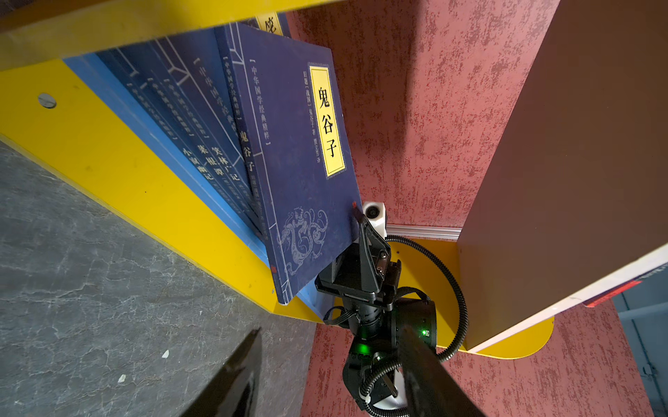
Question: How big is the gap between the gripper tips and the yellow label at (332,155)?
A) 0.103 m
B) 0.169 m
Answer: B

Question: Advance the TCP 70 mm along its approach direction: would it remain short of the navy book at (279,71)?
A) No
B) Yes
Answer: B

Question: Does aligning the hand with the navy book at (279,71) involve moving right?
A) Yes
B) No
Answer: B

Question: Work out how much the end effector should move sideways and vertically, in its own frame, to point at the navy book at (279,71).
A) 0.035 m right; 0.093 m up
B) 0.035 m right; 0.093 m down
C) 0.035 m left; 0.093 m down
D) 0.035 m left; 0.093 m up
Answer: D

